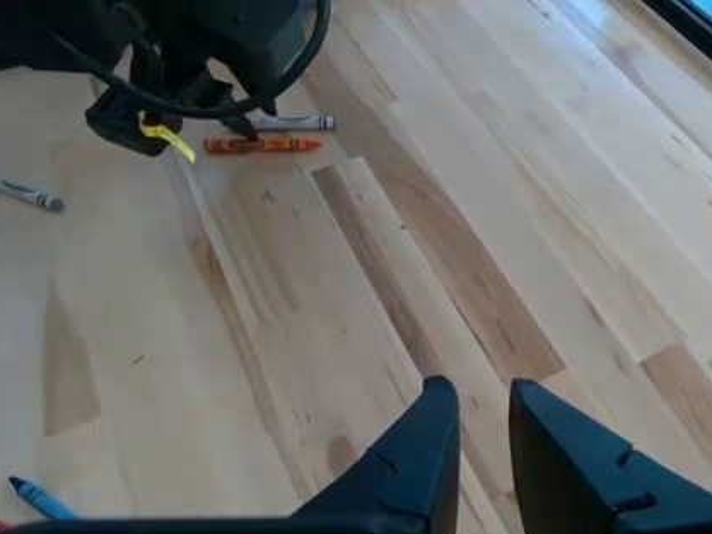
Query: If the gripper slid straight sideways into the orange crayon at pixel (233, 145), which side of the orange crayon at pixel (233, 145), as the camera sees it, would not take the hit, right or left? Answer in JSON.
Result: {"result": "left"}
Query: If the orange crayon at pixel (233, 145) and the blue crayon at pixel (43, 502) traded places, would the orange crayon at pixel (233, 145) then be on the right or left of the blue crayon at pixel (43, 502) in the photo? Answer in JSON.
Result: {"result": "left"}
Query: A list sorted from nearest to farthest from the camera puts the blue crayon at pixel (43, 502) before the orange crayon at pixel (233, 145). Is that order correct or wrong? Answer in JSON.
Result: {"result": "correct"}
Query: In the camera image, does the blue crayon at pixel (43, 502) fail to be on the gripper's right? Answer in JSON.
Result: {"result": "yes"}
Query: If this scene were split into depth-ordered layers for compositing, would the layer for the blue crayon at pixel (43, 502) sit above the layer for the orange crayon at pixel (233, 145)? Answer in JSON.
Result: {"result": "yes"}
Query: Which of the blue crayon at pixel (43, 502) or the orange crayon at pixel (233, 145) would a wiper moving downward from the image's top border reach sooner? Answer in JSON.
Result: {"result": "the orange crayon"}
